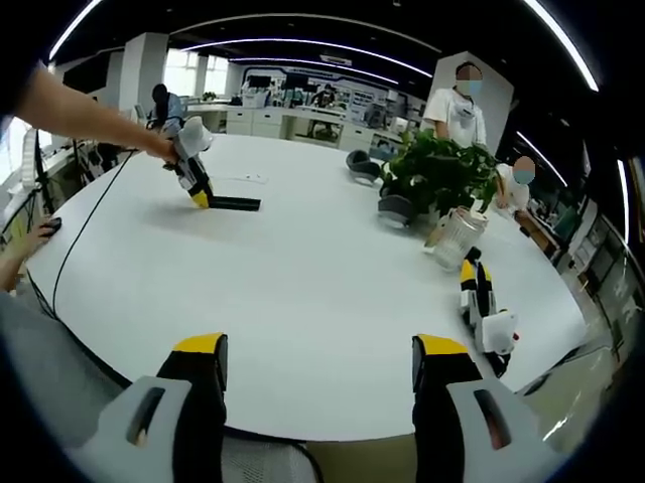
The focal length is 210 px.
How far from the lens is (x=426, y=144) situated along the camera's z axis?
476mm

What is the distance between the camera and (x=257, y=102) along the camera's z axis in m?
2.37

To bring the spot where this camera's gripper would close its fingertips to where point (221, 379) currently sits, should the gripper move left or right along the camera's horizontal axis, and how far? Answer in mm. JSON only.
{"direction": "left", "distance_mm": 58}

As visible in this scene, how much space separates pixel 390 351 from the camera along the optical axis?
26.2 centimetres

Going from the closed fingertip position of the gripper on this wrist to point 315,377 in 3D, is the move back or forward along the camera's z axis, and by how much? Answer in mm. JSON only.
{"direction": "forward", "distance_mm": 91}

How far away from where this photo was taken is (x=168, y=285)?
26.7 centimetres

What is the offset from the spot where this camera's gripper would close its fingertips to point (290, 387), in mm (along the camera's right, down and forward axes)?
(-46, 115, 75)

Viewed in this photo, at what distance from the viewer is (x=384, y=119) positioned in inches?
110.88

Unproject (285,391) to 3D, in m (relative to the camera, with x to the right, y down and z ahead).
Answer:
(-0.041, 0.173, 0.197)

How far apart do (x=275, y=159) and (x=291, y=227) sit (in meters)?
0.46

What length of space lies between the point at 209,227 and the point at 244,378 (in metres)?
0.30

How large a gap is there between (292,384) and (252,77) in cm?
591.3

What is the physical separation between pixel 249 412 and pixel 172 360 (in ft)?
0.54

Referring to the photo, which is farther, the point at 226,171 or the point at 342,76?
the point at 342,76

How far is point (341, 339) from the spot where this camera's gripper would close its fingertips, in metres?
0.16

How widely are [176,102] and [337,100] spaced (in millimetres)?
3809

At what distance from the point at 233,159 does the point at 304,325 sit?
2.279 ft

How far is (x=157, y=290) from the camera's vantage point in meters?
0.25

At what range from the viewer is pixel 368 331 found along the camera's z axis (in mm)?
285

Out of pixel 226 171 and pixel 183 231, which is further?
pixel 226 171

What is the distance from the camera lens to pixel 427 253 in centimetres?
47.5

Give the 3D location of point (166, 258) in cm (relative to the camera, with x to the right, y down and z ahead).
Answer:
(-27.4, 3.0, 30.6)

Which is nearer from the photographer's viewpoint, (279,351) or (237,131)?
(279,351)

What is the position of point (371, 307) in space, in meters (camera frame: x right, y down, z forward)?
(0.080, 0.106, 0.322)

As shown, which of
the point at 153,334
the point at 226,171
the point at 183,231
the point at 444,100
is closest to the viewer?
the point at 153,334

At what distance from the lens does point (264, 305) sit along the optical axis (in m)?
0.29

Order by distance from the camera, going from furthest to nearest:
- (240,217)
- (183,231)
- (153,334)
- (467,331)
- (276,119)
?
(276,119), (240,217), (183,231), (467,331), (153,334)
